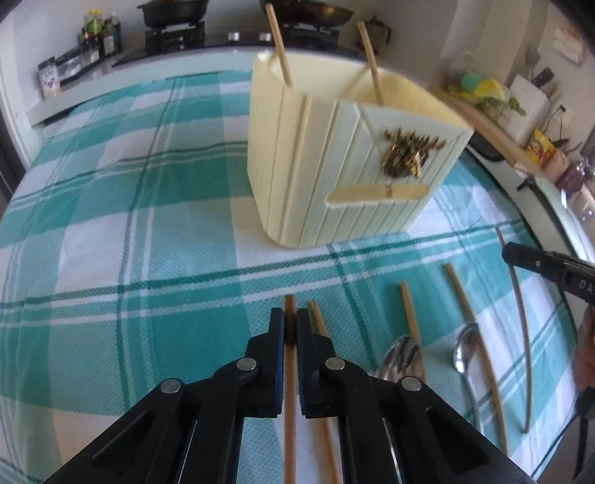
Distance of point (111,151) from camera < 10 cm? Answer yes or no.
no
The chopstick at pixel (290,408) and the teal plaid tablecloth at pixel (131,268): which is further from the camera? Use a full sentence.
Of the chopstick at pixel (290,408) and the teal plaid tablecloth at pixel (131,268), the camera is farther from the teal plaid tablecloth.
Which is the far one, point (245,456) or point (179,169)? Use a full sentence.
Checking point (245,456) against point (179,169), the farther from the camera turns out to be point (179,169).
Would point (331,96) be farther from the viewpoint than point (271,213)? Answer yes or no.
yes
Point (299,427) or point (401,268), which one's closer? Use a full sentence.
For point (401,268) versus point (299,427), closer to the camera is point (299,427).
